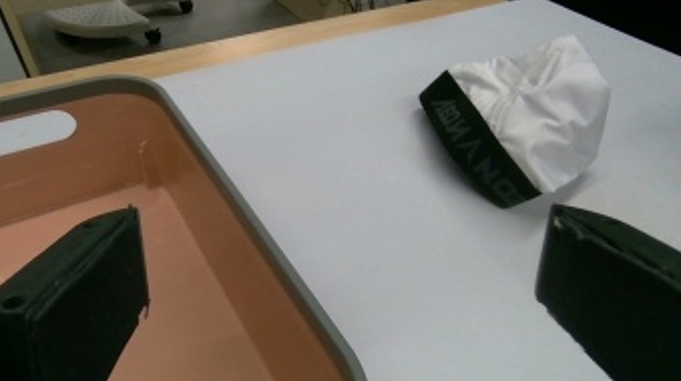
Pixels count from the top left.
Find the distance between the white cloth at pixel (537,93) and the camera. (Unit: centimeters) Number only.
31.2
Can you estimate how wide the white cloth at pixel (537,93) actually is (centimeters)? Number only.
8.7
